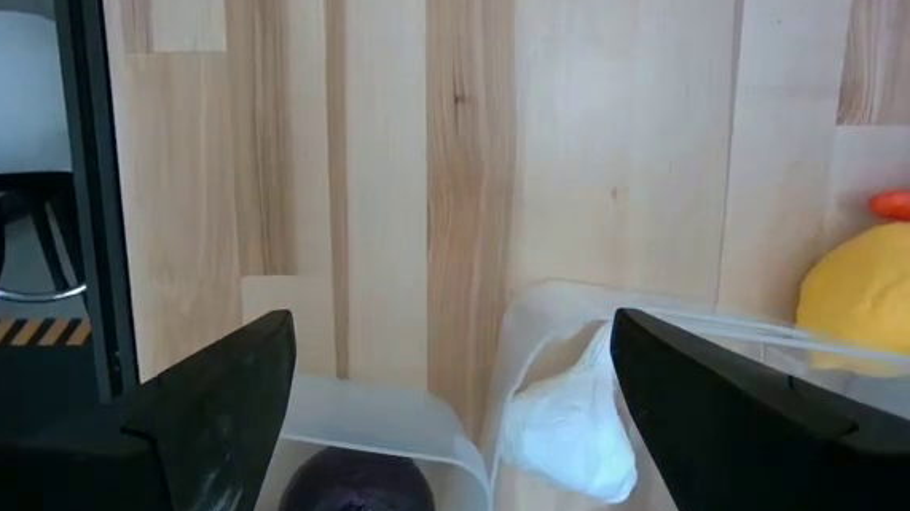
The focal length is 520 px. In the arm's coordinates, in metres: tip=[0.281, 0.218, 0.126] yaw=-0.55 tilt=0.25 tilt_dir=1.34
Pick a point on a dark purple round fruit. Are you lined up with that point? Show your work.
Dark purple round fruit: at (356, 491)
Where the gripper would land: (451, 253)
Offset right in the image ≈ -0.038 m
Offset up in the image ≈ -0.093 m
Image right, in the arm's axes = (cos(yaw), sin(yaw)) = (cos(-0.55), sin(-0.55)) = (0.853, -0.523)
Image up, in the arm's axes = (-sin(yaw), cos(yaw)) = (0.523, 0.853)
Move = offset right · image right + offset up · image up = -0.038 · (0.853, -0.523) + (-0.093) · (0.523, 0.853) = (-0.081, -0.059) m
Goal = tip + move = (0.281, 0.218) + (-0.081, -0.059) = (0.200, 0.159) m
Length of the move = √((-0.081)² + (-0.059)²) = 0.100 m
Lined up (within 0.02 m)? 0.100 ≥ 0.02, so no
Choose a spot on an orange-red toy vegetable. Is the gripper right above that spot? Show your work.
Orange-red toy vegetable: at (886, 198)
Where the gripper would land: (451, 253)
Offset right in the image ≈ 0.180 m
Offset up in the image ≈ 0.026 m
Image right, in the arm's axes = (cos(yaw), sin(yaw)) = (cos(-0.55), sin(-0.55)) = (0.853, -0.523)
Image up, in the arm's axes = (-sin(yaw), cos(yaw)) = (0.523, 0.853)
Move = offset right · image right + offset up · image up = 0.180 · (0.853, -0.523) + 0.026 · (0.523, 0.853) = (0.167, -0.072) m
Goal = tip + move = (0.281, 0.218) + (0.167, -0.072) = (0.448, 0.146) m
Length of the move = √(0.167² + (-0.072)²) = 0.182 m
Lined up (within 0.02 m)? 0.182 ≥ 0.02, so no
